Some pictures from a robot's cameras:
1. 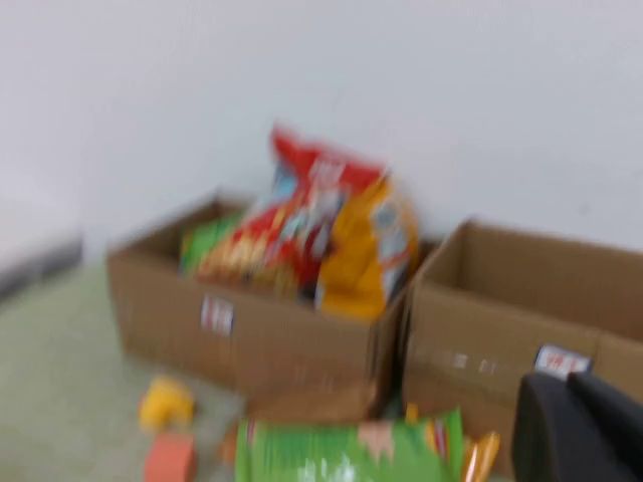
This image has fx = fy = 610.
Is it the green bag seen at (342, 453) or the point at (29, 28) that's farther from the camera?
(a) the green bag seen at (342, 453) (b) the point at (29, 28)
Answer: (b)
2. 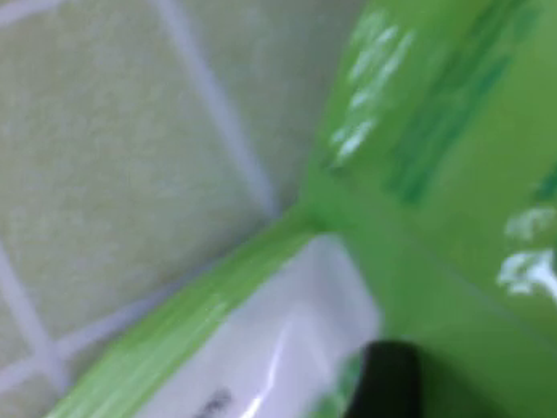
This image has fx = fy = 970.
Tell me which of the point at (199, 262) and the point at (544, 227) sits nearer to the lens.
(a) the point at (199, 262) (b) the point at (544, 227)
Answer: (b)
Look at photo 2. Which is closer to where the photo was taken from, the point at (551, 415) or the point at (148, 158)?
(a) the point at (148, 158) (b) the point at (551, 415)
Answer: (b)
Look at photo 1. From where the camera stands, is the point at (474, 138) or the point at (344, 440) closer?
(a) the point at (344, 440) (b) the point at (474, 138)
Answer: (a)
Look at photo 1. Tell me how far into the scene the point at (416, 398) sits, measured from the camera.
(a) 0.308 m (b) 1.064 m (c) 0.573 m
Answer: (c)
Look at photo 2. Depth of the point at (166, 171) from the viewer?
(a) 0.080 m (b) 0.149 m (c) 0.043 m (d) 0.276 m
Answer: (b)
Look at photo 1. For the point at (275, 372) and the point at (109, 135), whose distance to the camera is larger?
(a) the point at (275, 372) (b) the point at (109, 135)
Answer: (b)
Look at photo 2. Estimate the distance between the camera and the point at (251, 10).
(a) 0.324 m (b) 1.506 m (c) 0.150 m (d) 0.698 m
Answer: (c)
